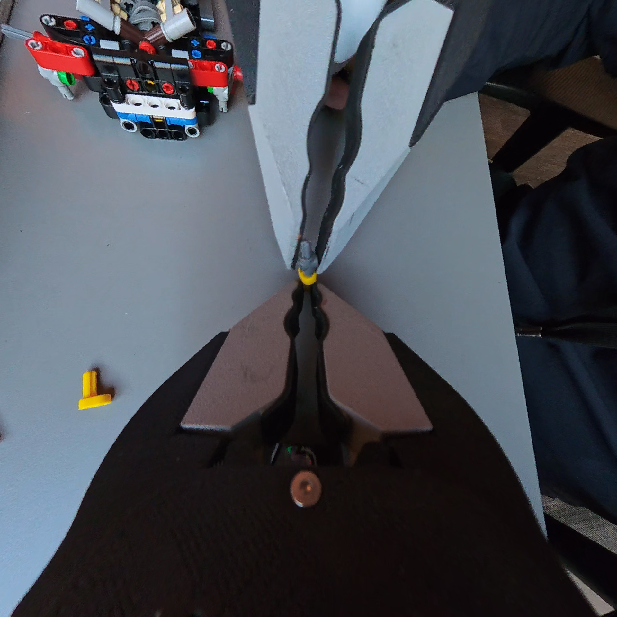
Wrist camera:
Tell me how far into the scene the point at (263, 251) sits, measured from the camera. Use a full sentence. The distance from the camera to the point at (263, 251) is 15.4 centimetres.
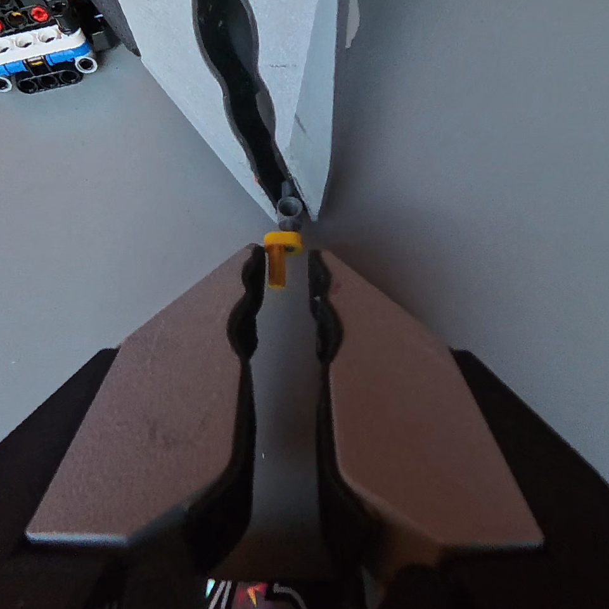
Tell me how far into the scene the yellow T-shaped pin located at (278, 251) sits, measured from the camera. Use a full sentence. The distance from the camera to the yellow T-shaped pin located at (278, 251) is 14.5 centimetres.
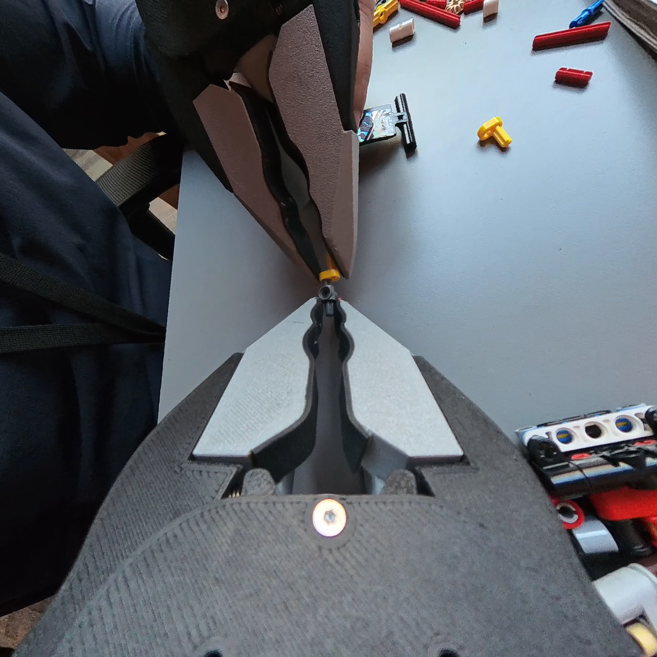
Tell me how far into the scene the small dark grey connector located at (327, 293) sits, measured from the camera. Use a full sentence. The distance from the camera to the small dark grey connector located at (327, 293) is 14.1 centimetres.
